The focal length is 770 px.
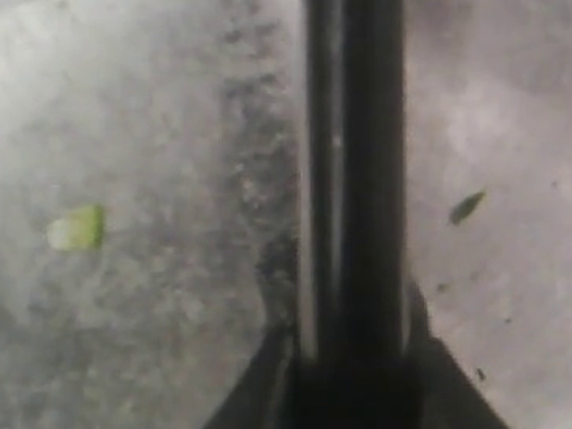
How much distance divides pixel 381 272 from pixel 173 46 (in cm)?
4.7

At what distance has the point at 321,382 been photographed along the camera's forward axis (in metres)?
0.109

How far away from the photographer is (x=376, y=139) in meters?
0.107

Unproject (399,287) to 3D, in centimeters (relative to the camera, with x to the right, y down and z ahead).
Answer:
(1.6, 1.1, 11.0)

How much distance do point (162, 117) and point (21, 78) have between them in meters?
0.021

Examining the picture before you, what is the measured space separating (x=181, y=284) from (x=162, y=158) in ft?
0.069

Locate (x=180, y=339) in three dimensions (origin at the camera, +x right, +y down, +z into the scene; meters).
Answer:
(-0.018, 0.021, 0.130)

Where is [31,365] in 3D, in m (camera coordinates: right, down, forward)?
(-0.042, 0.025, 0.131)

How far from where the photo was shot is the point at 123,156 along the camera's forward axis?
12.3 centimetres

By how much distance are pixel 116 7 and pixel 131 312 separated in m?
0.048

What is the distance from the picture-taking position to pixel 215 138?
0.122 metres

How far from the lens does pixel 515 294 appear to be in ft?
0.416

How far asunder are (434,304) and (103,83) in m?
0.063

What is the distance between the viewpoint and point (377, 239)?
108 mm

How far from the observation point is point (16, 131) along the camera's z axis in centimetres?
12.2

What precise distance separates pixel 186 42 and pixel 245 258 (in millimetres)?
35

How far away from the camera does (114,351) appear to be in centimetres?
13.1

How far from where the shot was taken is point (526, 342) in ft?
0.422
